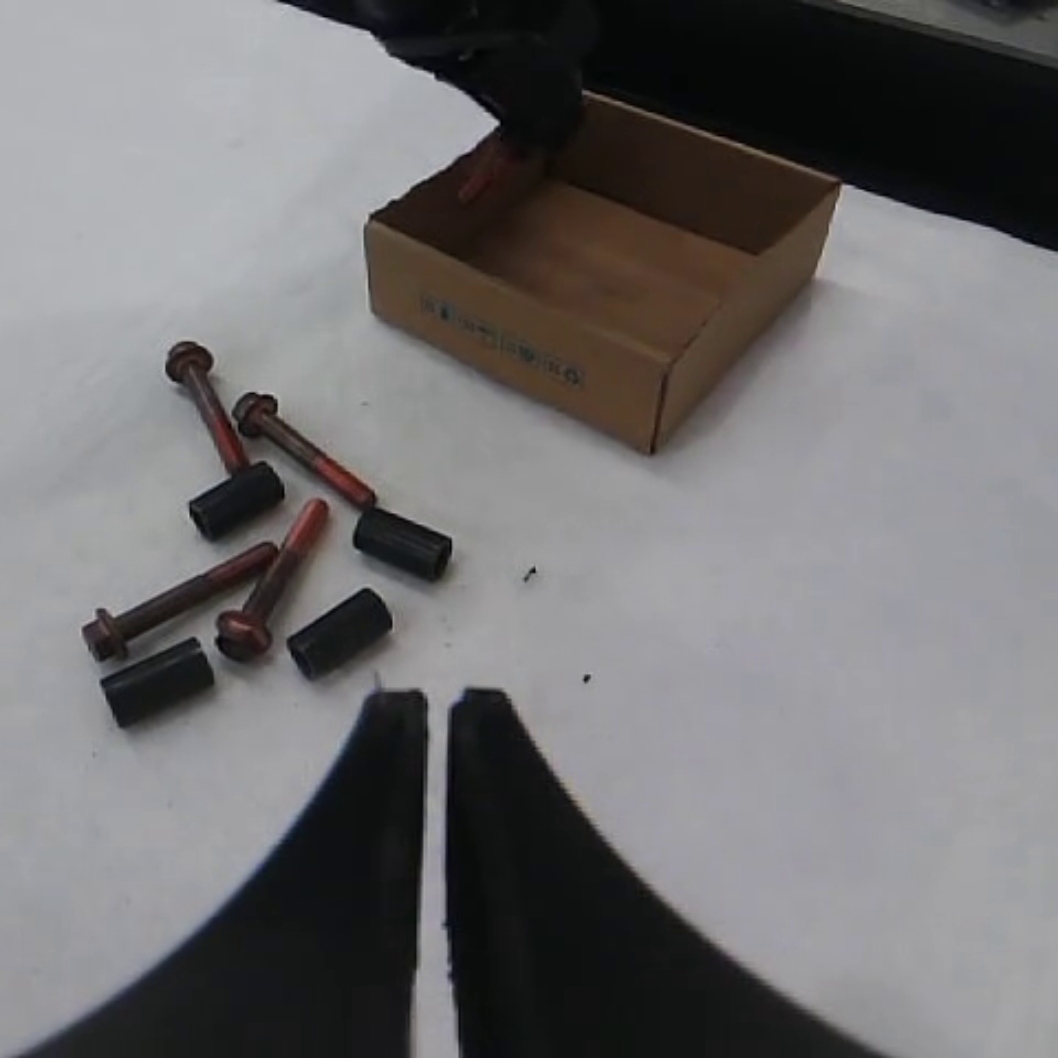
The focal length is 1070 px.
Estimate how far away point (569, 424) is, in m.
0.444
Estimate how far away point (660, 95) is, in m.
0.669
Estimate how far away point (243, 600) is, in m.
0.384
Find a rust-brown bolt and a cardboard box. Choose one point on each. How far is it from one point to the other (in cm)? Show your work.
Rust-brown bolt: pixel (106, 638), depth ≈ 36.2 cm
Cardboard box: pixel (611, 276), depth ≈ 51.2 cm
Difference in the image plane ≈ 24.5 cm
Depth difference = 51.2 − 36.2 = 15.0 cm
Distance = √(difference in the image plane² + depth difference²) = √(24.5² + 15.0²) = 28.7 cm
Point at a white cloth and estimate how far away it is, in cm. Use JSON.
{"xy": [843, 611], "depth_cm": 38.0}
